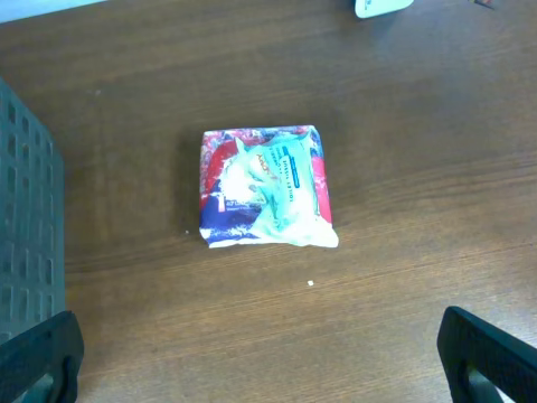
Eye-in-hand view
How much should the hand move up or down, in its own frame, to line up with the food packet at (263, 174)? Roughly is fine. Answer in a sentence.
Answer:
The up/down offset of the food packet at (263, 174) from the tool axis, in the tool frame, is 2 in down.
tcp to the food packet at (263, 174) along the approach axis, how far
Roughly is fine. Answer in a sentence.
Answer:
Ignoring sideways offset, the food packet at (263, 174) is ahead of the fingertips along the gripper's axis by 10 in.
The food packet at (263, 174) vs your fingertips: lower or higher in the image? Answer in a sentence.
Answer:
The food packet at (263, 174) is higher in the image.
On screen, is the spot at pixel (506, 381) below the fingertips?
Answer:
Yes.
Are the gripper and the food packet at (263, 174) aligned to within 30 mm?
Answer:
No
